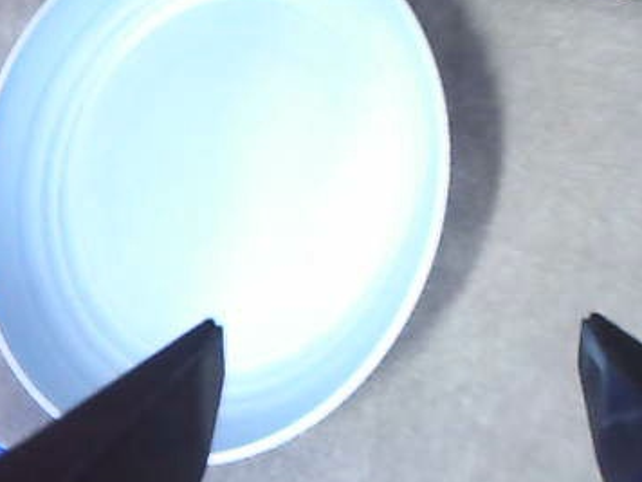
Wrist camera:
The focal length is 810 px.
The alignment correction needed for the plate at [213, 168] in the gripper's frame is 7cm left and 5cm down.
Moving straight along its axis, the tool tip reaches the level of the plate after 18cm.
